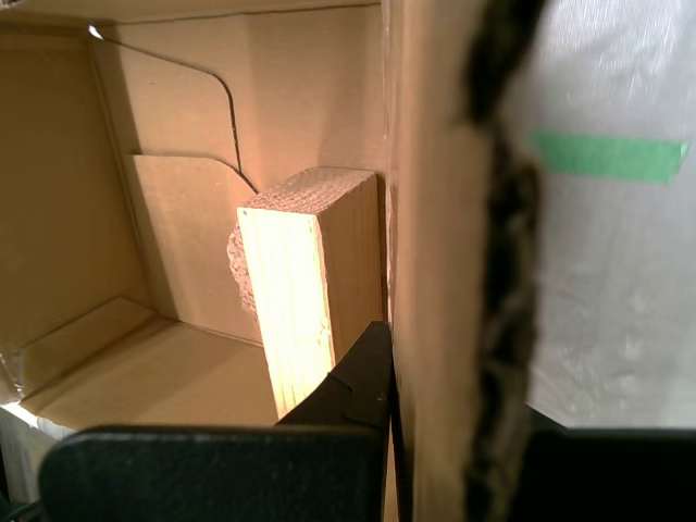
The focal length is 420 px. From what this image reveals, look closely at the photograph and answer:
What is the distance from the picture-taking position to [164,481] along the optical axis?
0.118 feet

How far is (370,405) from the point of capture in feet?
0.210

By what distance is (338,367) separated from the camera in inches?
3.07

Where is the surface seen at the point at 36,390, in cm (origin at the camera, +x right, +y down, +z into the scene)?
(-17.7, 7.0, 23.1)

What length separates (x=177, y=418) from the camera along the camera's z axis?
0.735 feet

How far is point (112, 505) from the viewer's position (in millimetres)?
37

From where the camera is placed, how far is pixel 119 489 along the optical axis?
0.119 feet

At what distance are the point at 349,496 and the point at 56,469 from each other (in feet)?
0.083

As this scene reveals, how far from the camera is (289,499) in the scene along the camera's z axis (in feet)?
0.121

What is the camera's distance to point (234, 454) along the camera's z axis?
35 millimetres

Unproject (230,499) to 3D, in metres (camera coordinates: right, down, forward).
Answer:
(-0.011, 0.021, 0.037)

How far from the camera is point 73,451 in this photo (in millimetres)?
35

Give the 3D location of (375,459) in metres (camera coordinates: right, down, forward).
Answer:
(0.002, 0.017, 0.036)

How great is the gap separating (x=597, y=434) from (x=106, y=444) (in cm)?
4.1
